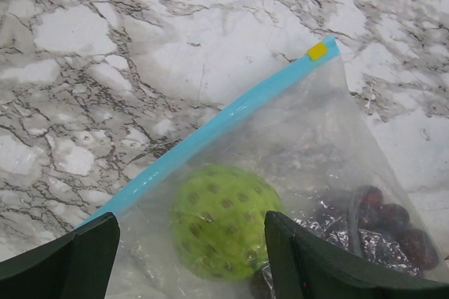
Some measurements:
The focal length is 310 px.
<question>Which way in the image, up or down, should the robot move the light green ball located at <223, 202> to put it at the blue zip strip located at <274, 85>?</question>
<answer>up</answer>
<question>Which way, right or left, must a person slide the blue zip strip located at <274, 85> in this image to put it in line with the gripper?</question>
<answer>left</answer>
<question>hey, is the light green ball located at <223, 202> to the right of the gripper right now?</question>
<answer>yes</answer>
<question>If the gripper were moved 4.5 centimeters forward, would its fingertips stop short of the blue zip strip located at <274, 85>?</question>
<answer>yes</answer>
